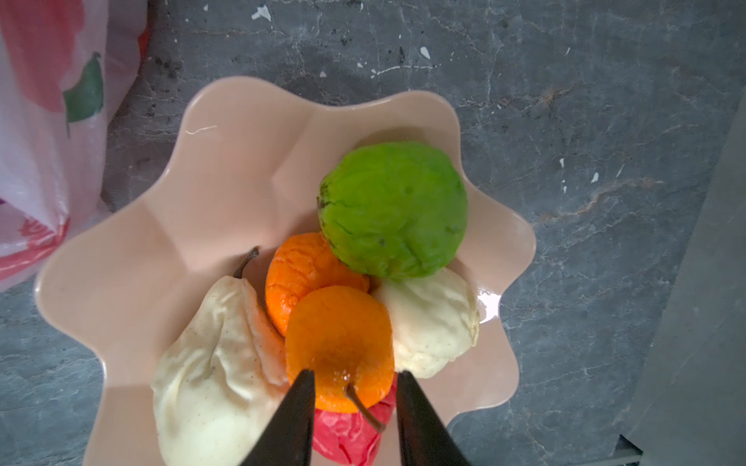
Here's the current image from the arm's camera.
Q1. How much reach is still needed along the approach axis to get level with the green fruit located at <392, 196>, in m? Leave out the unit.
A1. 0.039

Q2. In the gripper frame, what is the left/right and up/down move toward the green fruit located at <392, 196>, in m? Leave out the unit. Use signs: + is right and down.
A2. (0.016, -0.052)

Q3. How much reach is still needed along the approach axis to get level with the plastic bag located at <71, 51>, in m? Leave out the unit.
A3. 0.052

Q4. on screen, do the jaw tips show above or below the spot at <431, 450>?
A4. above

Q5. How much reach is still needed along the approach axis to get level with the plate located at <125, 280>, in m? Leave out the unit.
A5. 0.039

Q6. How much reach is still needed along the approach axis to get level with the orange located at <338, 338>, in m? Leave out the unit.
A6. 0.017

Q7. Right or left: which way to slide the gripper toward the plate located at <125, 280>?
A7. left

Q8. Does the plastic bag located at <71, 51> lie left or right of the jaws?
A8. left

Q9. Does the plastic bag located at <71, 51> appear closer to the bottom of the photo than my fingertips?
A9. no

